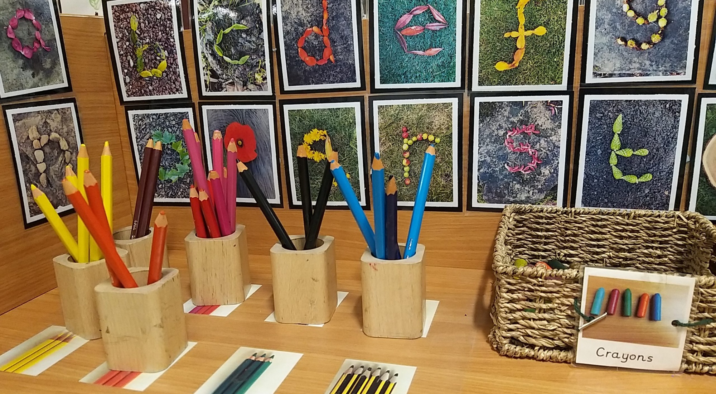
Q: Estimate the true distance between the blue colored pencil at (420,201) and the label card with crayons at (633,318).
a. 4.0 cm b. 20.1 cm c. 11.7 cm d. 6.8 cm
A: b.
Q: Estimate the true distance between the orange colored pencil at (98,211) and the spot at pixel (510,5).
a. 43.0 cm b. 27.8 cm
A: a.
Q: Estimate the true distance between the yellow colored pencil at (80,224) and the wooden pencil holder block at (142,321).
a. 6.3 cm b. 3.2 cm c. 12.6 cm d. 25.1 cm
A: c.
Q: Estimate the true distance between the spot at pixel (619,225) and the spot at pixel (268,141).
a. 63.7 cm b. 106.0 cm c. 38.2 cm d. 176.5 cm
A: c.
Q: What's the depth to the blue colored pencil at (420,201)?
a. 64.2 cm b. 127.3 cm
A: a.
Q: Quick one: depth of the wooden pencil holder block at (142,321)?
a. 32.2 cm b. 110.3 cm c. 59.6 cm
A: c.
Q: Between the spot at pixel (510,5) and the orange colored pencil at (98,211), what's closest to the camera?
a. the orange colored pencil at (98,211) b. the spot at pixel (510,5)
A: a.
